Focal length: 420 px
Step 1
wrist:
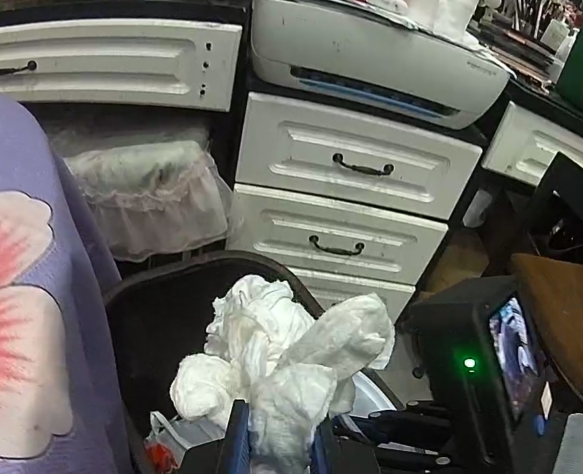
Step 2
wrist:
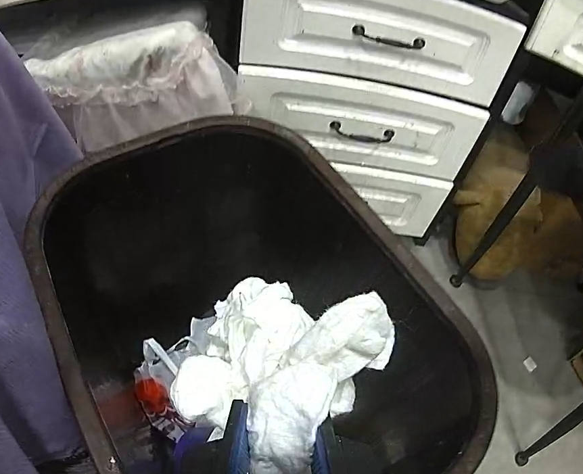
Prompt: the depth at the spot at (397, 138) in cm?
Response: The distance between the lens and the spot at (397, 138) is 71.2 centimetres.

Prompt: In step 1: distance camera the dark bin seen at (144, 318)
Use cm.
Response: In camera coordinates, the dark bin seen at (144, 318) has a depth of 39.0 centimetres.

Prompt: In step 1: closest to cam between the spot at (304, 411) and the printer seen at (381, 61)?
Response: Of the spot at (304, 411) and the printer seen at (381, 61), nearest the camera position is the spot at (304, 411).

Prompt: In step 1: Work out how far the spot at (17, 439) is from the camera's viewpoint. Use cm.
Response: Seen from the camera, the spot at (17, 439) lies at a depth of 9.3 centimetres.

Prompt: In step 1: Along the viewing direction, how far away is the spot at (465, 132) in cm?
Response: The spot at (465, 132) sits 71.0 centimetres from the camera.

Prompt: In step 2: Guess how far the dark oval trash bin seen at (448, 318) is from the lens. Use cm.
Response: The distance from the camera to the dark oval trash bin seen at (448, 318) comes out to 22.6 centimetres.

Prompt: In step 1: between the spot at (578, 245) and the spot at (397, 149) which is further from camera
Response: From the camera's viewpoint, the farther of the spot at (578, 245) and the spot at (397, 149) is the spot at (578, 245).

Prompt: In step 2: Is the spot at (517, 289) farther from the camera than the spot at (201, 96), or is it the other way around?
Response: For the spot at (517, 289) versus the spot at (201, 96), the deeper object is the spot at (517, 289).

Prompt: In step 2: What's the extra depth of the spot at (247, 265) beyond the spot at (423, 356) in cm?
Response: Compared with the spot at (423, 356), the spot at (247, 265) is farther from the lens by 16.3 centimetres.

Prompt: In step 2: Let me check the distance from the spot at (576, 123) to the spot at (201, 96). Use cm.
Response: The spot at (201, 96) lies at a distance from the spot at (576, 123) of about 60.4 centimetres.

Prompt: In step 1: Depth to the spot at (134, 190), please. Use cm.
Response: The camera sees the spot at (134, 190) at a depth of 69.4 centimetres.

